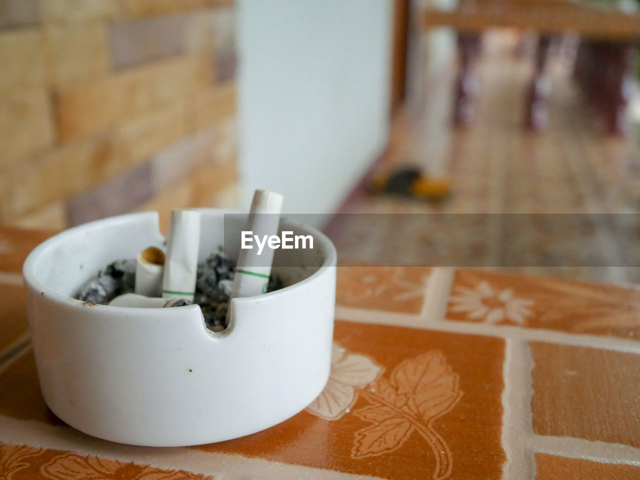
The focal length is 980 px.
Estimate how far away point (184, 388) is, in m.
0.249
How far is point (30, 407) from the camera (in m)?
0.274
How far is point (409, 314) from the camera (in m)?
0.326
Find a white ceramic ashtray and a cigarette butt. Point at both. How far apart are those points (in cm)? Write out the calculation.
White ceramic ashtray: pixel (177, 342), depth: about 24.5 cm
Cigarette butt: pixel (250, 257), depth: about 27.6 cm
Difference in the image plane: about 2.6 cm
Depth difference = 27.6 - 24.5 = 3.1 cm
Distance = sqrt(difference in the image plane^2 + depth difference^2) = sqrt(2.6^2 + 3.1^2) = 4.0 cm
